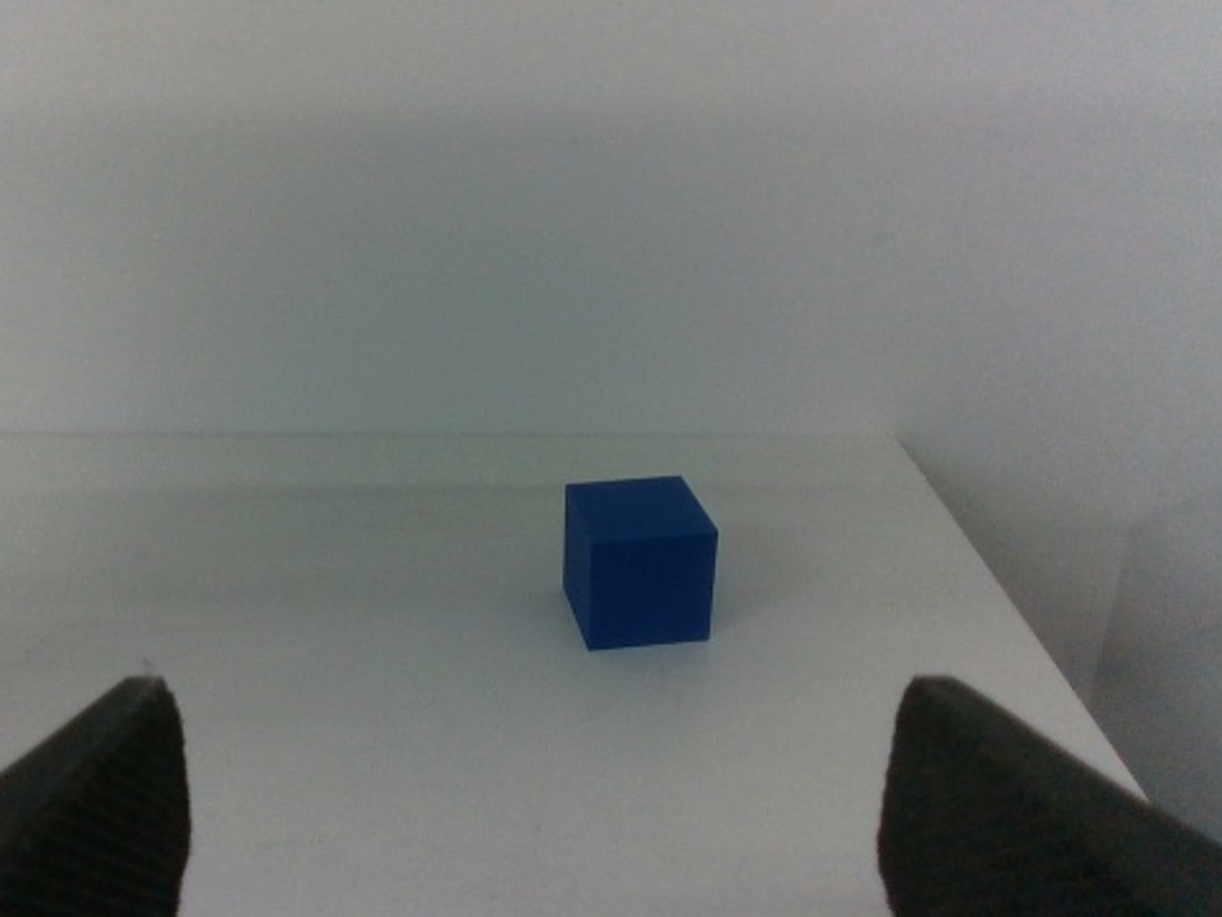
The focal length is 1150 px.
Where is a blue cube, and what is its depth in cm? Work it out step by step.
Pixel: (642, 536)
Opposite edges: (640, 480), (640, 645)
Size in the image = 645 - 480 = 165 px
True size ~ 6.8 cm
Depth = focal length * true size / size in the image = 1150 * 6.8 / 165 = 47.4 cm
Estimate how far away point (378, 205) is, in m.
0.597
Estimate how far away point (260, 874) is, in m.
0.354
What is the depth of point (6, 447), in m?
0.647
